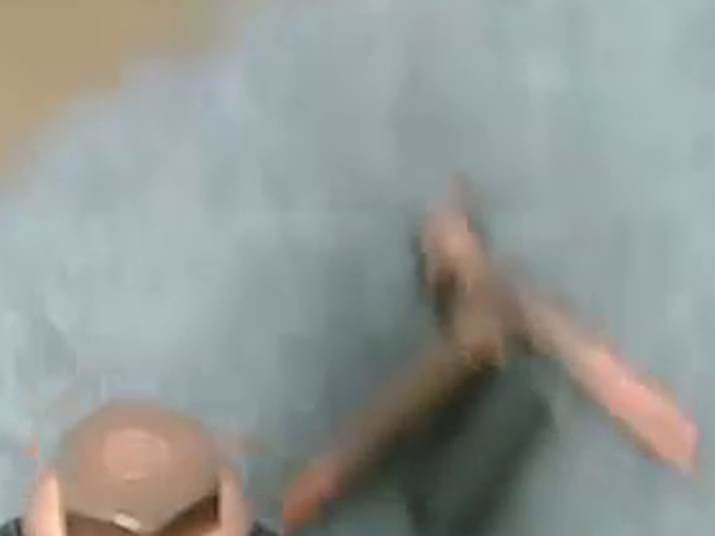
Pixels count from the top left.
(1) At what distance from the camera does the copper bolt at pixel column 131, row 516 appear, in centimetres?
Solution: The copper bolt at pixel column 131, row 516 sits about 9.9 cm away.
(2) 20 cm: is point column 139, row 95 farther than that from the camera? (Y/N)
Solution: Y.
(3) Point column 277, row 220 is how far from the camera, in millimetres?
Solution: I'd say 289 mm.
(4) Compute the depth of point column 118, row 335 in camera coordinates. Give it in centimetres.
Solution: Its depth is about 27.7 cm.
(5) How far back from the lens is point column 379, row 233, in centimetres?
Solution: Maybe 28.7 cm.
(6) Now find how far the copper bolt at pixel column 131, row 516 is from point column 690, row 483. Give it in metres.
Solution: Just about 0.188 m.
